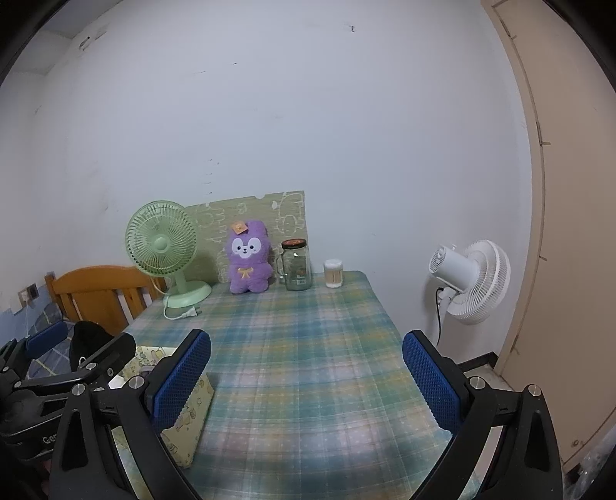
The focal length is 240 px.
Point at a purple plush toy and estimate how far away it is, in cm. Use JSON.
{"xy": [249, 247], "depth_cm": 69.1}
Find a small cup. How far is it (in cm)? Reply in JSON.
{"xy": [332, 266], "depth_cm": 67.4}
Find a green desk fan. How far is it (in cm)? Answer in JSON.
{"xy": [161, 231], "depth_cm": 54.2}
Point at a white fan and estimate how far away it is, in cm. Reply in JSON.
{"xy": [476, 275], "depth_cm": 60.1}
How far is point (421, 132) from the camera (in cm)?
65.4
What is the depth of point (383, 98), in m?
0.616
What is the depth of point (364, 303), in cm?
58.2
